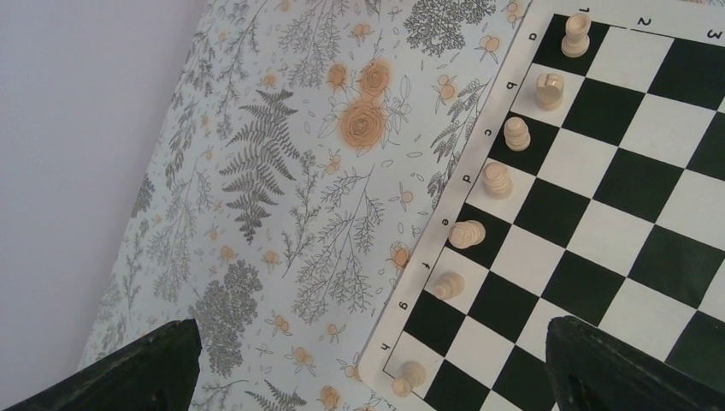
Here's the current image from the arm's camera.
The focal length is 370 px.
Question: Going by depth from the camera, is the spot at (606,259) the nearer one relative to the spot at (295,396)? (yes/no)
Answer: yes

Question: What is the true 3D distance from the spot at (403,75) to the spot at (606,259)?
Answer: around 8.0 inches

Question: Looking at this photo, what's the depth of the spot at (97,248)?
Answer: around 17.8 inches

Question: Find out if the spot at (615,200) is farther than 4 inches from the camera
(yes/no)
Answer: yes

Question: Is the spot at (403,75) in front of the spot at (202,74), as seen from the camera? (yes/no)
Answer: yes

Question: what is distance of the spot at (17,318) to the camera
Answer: around 16.1 inches

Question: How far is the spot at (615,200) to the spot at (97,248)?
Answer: around 21.3 inches

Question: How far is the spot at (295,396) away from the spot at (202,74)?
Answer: around 14.1 inches

